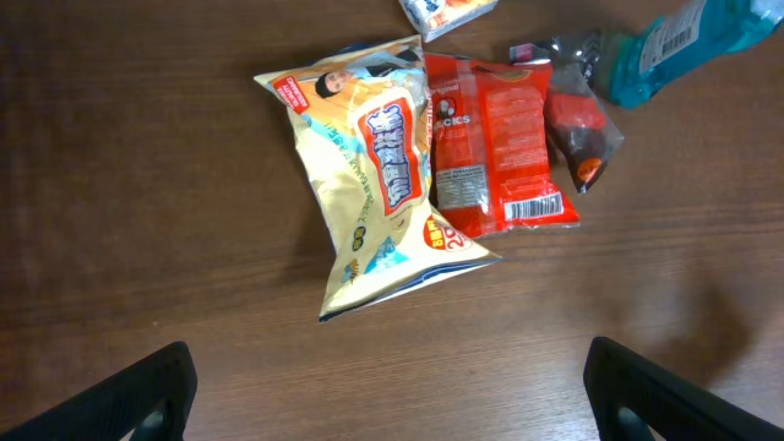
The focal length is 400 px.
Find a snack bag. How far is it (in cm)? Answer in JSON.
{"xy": [355, 97], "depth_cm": 28.6}
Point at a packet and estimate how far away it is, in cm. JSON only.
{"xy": [434, 23], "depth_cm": 32.9}
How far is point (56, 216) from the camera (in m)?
0.31
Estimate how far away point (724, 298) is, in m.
0.36
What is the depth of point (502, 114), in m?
0.30
